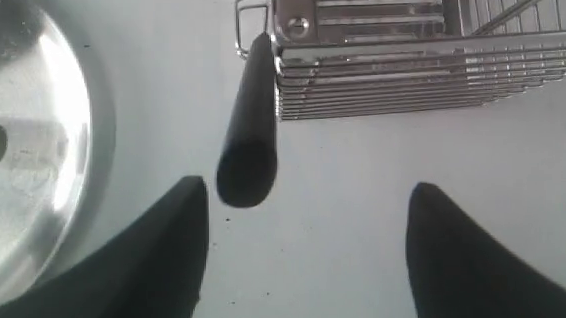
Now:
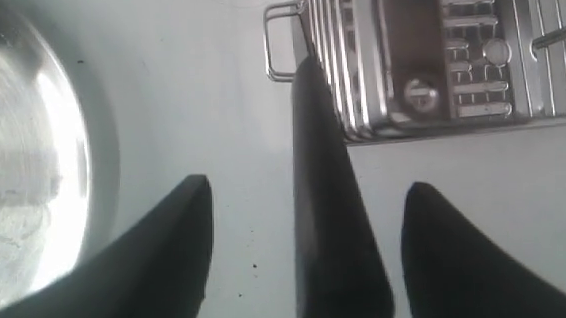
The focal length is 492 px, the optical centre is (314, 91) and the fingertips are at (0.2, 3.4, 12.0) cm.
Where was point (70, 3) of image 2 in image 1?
out of view
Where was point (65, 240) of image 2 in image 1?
[67, 191]
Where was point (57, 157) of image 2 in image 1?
[64, 123]
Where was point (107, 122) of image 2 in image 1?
[107, 96]
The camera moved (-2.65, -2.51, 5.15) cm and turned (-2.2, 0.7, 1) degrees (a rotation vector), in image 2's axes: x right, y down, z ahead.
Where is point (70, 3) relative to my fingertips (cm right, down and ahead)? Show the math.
In image 1: out of view, so can't triangulate
Depth by eye: about 30.0 cm
Right of the camera: about -14.7 cm
Down from the camera: about -5.3 cm
From the fingertips = (right, down, depth) - fingertips = (-14.7, -5.3, 30.0) - (0.2, 3.4, 12.0) = (-14.9, -8.7, 18.0) cm
Is that point where the fingertips would close? no
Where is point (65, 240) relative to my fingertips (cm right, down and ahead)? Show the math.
In image 1: (67, 191)
Lens distortion: small
Corrected for the turn = (67, 191) rotated by (2.2, -0.7, -1) degrees = (63, 176)
Shift in y = 176 - 240 = -64 px
Pixels from centre = 176 - 91 = 85 px
Depth = (focal length * move down - pixels from centre * move ahead) / shift = (492 * (-2.51) - 85 * 5.15) / (-64) = (-1234.92 - 437.75) / (-64) = -1672.67 / (-64) = 26.1 cm
Right of the camera: about -13.0 cm
Down from the camera: about 7.8 cm
From the fingertips = (right, down, depth) - fingertips = (-13.0, 7.8, 26.1) - (0.2, 3.4, 12.0) = (-13.2, 4.4, 14.1) cm
Is that point where the fingertips would close? no
